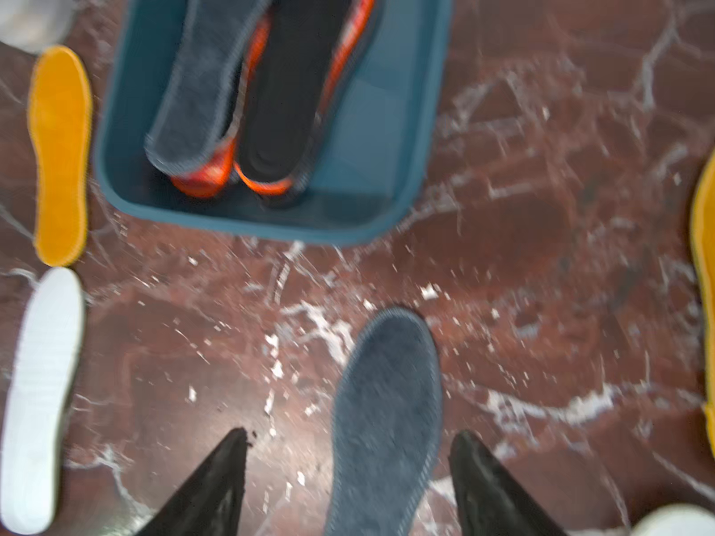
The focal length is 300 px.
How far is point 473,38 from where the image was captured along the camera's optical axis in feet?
0.88

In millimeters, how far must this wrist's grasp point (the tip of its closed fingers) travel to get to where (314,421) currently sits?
170

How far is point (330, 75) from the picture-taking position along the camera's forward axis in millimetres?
245

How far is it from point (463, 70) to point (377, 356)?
0.24 m

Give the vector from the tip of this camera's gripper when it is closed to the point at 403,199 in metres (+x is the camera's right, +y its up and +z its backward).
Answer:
(0.030, 0.089, -0.089)

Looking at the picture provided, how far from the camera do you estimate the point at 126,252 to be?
29.2 cm

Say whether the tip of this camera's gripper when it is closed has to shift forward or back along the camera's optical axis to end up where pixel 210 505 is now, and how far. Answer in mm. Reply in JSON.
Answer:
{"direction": "back", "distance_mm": 26}

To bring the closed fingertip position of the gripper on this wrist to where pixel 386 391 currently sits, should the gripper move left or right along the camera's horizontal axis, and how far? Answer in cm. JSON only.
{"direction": "right", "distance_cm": 2.5}

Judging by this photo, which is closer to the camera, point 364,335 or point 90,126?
point 364,335

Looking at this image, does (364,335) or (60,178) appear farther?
(60,178)

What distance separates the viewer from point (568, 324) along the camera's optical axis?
9.07 inches

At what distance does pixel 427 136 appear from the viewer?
0.19 meters

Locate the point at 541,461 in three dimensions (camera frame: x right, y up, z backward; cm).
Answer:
(13.2, -13.0, -22.1)

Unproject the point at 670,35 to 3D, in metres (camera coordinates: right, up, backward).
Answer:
(0.245, 0.170, -0.247)

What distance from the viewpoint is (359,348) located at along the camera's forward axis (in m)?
0.24

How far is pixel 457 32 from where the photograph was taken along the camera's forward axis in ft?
0.89

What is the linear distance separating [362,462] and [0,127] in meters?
0.53

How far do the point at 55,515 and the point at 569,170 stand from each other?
1.751 ft

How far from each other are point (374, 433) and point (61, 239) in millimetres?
357

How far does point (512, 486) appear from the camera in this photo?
7.0 centimetres

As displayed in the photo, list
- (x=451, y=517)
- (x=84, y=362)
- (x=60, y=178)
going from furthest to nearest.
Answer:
(x=60, y=178)
(x=84, y=362)
(x=451, y=517)

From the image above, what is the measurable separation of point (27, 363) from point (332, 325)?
31.3cm

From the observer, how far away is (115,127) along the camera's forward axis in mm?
226

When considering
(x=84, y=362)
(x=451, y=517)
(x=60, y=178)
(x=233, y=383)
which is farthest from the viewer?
(x=60, y=178)

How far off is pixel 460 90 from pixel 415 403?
24.6 centimetres

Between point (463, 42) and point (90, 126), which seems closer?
point (463, 42)

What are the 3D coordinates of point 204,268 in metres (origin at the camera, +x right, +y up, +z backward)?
(-0.143, -0.001, -0.277)
